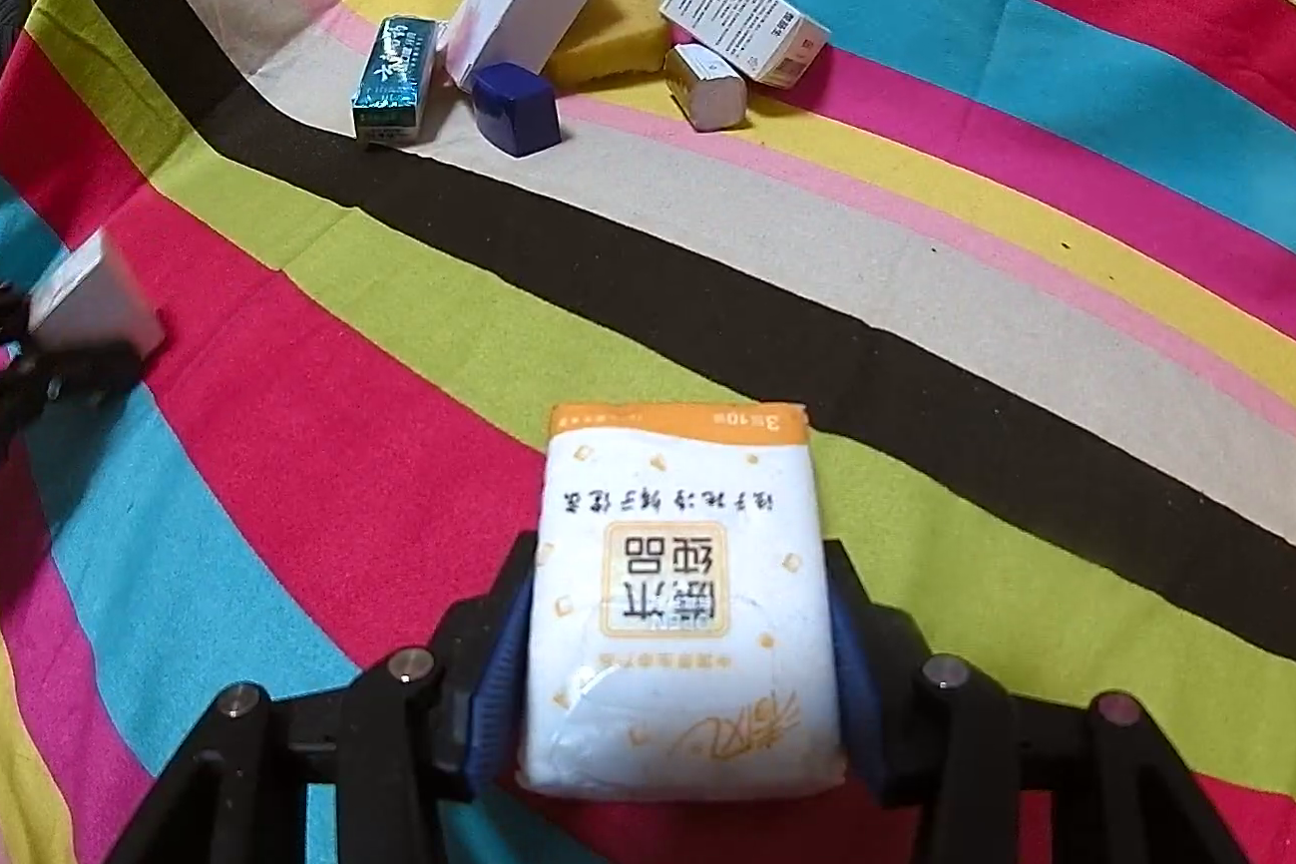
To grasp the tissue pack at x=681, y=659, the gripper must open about 4.6cm.
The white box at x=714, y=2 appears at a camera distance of 24.4cm.
